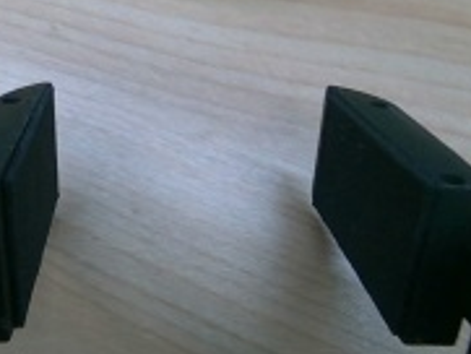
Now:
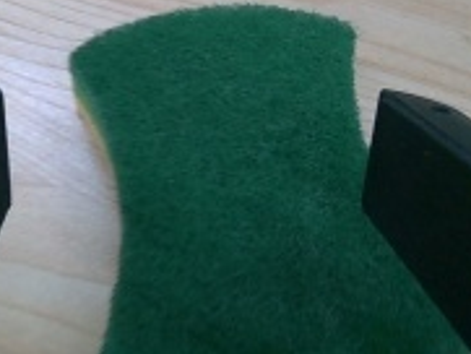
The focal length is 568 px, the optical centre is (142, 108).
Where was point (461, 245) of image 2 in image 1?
on the gripper
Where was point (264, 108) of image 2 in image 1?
out of view
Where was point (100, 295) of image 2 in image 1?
out of view
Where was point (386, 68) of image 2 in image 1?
out of view
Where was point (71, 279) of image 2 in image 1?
out of view
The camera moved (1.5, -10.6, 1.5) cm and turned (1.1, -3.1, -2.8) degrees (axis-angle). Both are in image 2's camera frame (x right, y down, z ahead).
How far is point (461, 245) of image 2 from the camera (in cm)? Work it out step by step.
Same point in image 1: it moves with the camera, so can't triangulate
Estimated depth ≈ 7.6 cm
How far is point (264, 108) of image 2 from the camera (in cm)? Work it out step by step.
Same point in image 1: out of view, so can't triangulate
Estimated depth ≈ 13.7 cm
